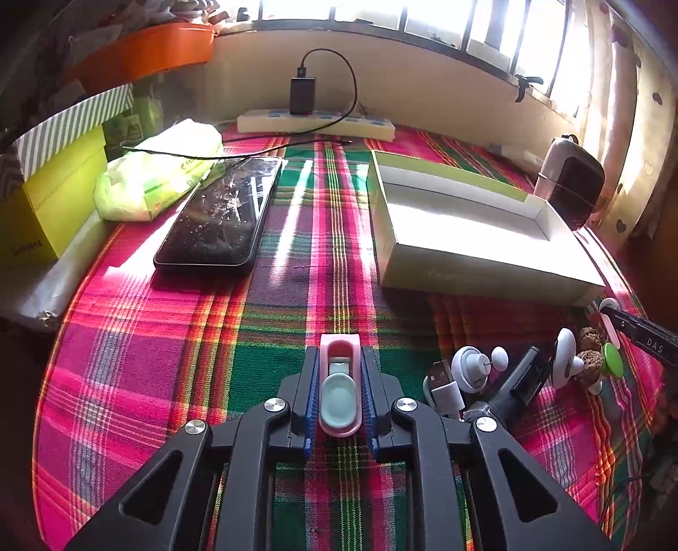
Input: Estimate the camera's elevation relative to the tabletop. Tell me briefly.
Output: The lens's height over the tabletop is 4.9 inches.
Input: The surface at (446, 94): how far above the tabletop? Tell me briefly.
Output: The surface at (446, 94) is 4.0 inches above the tabletop.
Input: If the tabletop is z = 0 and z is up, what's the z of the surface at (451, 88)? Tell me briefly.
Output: Measured up from the tabletop, the surface at (451, 88) is at 4.6 inches.
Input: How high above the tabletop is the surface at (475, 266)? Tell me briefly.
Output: The surface at (475, 266) is 1.2 inches above the tabletop.
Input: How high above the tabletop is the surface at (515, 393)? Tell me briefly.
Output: Relative to the tabletop, the height of the surface at (515, 393) is 0.9 inches.
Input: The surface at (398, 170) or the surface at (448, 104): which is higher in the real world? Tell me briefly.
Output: The one that's higher is the surface at (448, 104).
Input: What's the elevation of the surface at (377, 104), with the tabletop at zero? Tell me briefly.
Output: Measured up from the tabletop, the surface at (377, 104) is at 1.5 inches.
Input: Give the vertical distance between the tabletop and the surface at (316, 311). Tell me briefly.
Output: Measured up from the tabletop, the surface at (316, 311) is at 0.0 inches.
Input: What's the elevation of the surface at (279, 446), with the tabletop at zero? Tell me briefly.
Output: Measured up from the tabletop, the surface at (279, 446) is at 1.7 inches.
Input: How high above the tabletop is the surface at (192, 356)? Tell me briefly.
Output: Relative to the tabletop, the height of the surface at (192, 356) is 0.0 inches.
